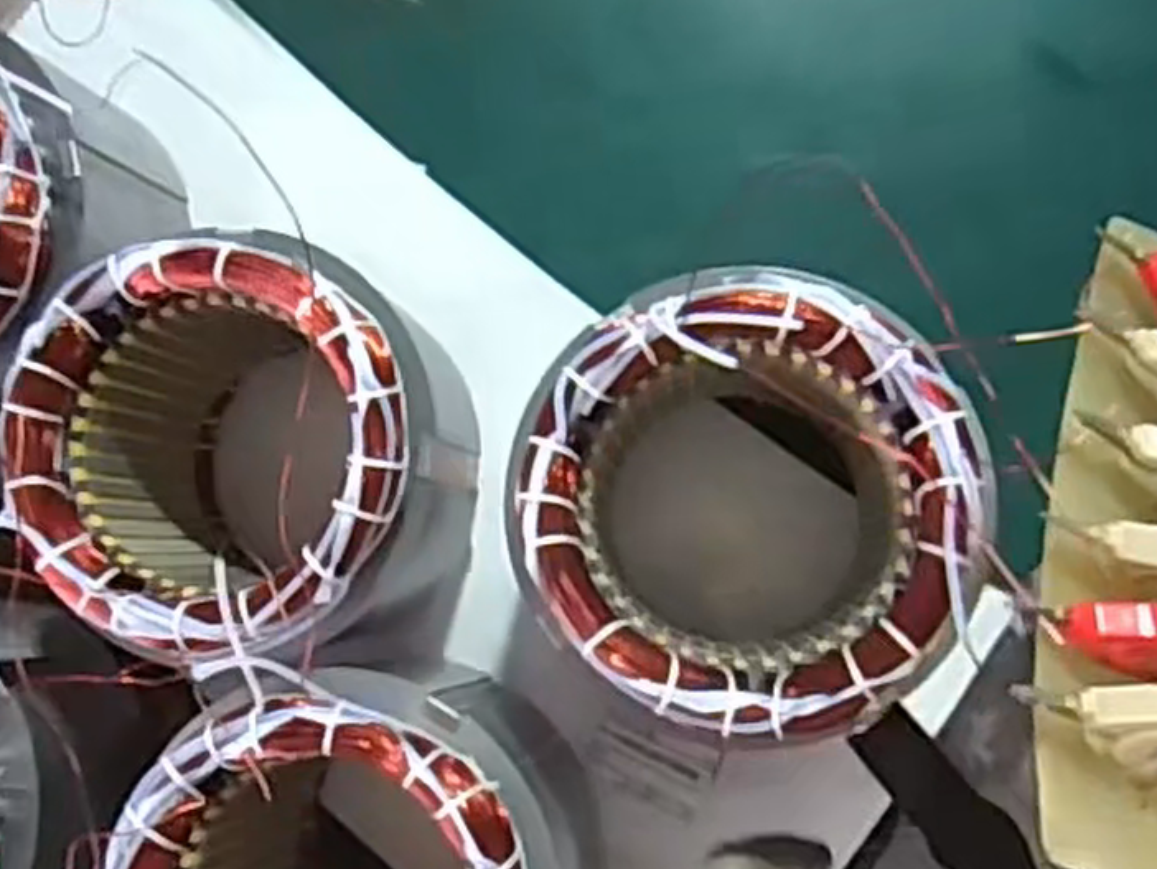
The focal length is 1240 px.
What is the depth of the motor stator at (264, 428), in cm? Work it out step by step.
Edges: (0, 455), (477, 455)
Physical size ≈ 18.6 cm
Size in the image = 477 − 0 = 477 px
Depth = focal length × physical size / size in the image = 1240 × 18.6 / 477 = 48.4 cm
